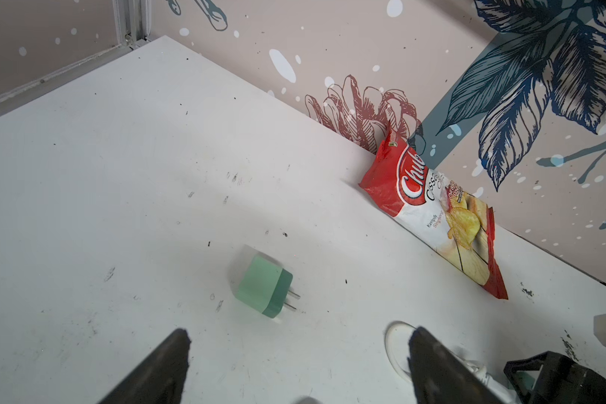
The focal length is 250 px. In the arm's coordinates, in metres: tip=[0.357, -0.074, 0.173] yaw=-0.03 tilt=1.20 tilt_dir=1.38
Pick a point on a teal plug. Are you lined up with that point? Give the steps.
Teal plug: pixel (263, 289)
Spot straight below the gripper: (216, 387)
Error right in the image ≈ 0.026 m
Error up in the image ≈ 0.071 m
Image right, in the arm's axes = (cos(yaw), sin(yaw)) = (cos(-0.03), sin(-0.03)) = (1.000, -0.030)
Image up, in the arm's axes = (-sin(yaw), cos(yaw)) = (0.030, 1.000)
Move = error right × image right + error up × image up = 0.026 × (1.000, -0.030) + 0.071 × (0.030, 1.000) = (0.028, 0.070) m
New position = tip + move = (0.357, -0.074) + (0.028, 0.070) = (0.385, -0.004) m
Length of the move = √(0.028² + 0.070²) = 0.075 m
Lined up (within 0.02 m)? 0.075 ≥ 0.02, so no
